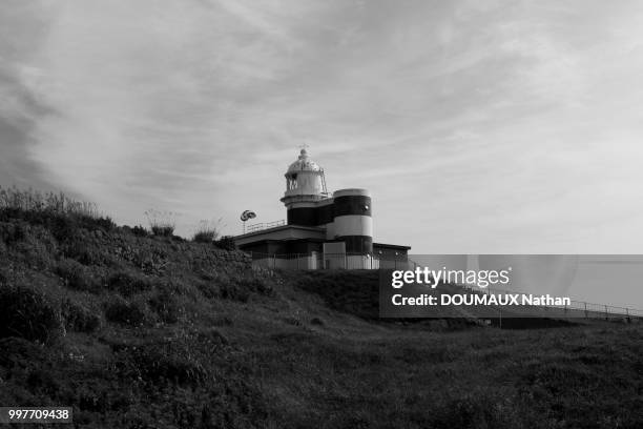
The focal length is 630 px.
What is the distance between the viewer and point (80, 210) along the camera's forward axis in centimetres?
2503

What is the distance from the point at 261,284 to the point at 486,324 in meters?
11.8

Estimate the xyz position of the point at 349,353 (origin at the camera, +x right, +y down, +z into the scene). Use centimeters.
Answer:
(82, 411, 1862)

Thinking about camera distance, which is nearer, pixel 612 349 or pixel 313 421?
pixel 313 421

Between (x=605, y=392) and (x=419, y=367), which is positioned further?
(x=419, y=367)

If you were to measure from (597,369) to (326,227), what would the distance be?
30523mm

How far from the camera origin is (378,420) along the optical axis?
13312 mm

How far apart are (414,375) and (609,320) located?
2072 centimetres

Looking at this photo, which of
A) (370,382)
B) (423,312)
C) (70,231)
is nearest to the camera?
(370,382)

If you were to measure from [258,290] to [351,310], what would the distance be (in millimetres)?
5402

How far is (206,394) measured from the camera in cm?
1262

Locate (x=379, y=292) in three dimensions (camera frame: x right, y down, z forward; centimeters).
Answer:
(313, 420, 3388)

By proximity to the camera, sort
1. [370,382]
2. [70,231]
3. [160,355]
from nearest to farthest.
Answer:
[160,355]
[370,382]
[70,231]

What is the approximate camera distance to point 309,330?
2175 cm

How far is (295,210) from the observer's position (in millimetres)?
48281

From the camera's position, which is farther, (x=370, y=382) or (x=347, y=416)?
(x=370, y=382)

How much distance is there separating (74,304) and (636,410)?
12991mm

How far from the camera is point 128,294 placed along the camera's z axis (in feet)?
63.6

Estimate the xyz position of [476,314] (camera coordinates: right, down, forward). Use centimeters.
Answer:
(848, 549, 3456)

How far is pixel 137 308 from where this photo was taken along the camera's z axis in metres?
17.5

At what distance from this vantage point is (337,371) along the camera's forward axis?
1727cm

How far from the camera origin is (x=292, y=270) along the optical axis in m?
35.4

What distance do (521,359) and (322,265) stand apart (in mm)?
23380
